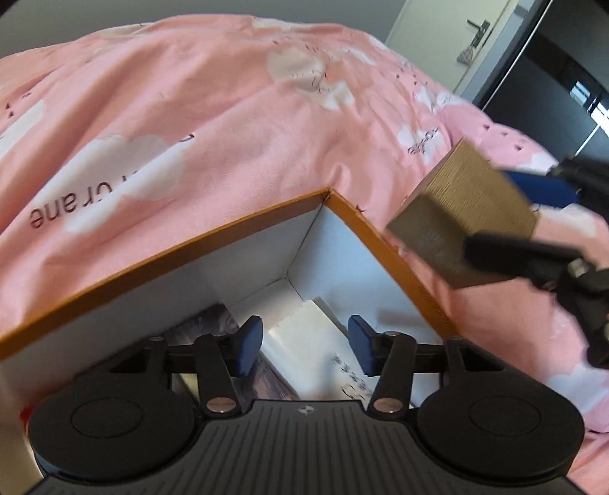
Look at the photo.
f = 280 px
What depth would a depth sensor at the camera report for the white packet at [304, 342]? 8.6 in.
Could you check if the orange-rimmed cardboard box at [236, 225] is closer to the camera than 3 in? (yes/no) No.
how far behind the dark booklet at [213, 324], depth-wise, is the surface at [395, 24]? 58.3 in.
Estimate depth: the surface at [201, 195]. 8.9 in.
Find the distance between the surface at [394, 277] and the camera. 6.5 in.
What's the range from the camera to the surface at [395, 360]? 3.3 in.
